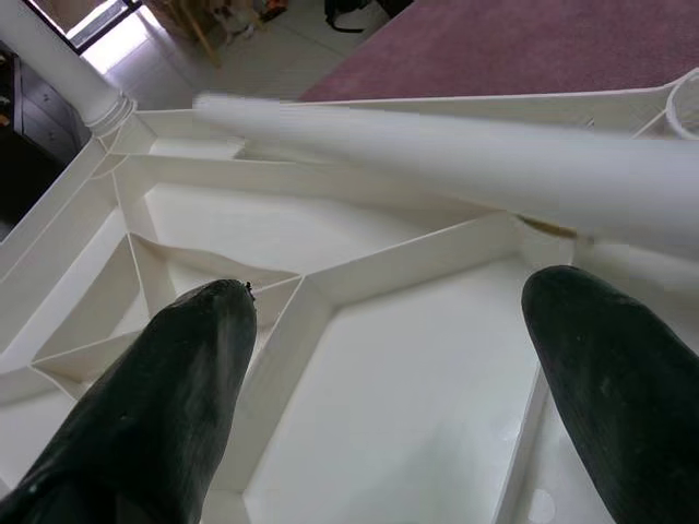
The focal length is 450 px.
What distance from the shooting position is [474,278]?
0.184 metres

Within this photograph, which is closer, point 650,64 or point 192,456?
point 192,456

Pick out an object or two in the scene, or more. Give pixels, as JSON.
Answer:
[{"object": "ribbed underside", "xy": [360, 372]}]

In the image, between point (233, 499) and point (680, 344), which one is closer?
point (680, 344)

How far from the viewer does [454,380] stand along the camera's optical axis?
0.164 m

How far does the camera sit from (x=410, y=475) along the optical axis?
0.151 meters

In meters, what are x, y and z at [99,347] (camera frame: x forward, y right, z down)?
(0.224, -0.130, 0.045)

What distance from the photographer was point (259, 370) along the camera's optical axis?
0.181 metres

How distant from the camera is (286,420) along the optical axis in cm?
18.7

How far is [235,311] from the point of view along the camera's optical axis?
88 millimetres

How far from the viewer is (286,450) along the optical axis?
0.179 meters

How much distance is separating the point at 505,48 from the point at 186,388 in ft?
1.124

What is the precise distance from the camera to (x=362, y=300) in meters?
0.205

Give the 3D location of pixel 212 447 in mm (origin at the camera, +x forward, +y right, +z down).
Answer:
(72, -23, 31)

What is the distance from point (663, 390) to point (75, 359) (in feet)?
0.843

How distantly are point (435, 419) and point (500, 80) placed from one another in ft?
0.814

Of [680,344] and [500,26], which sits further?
[500,26]

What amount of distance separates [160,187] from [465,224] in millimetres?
291
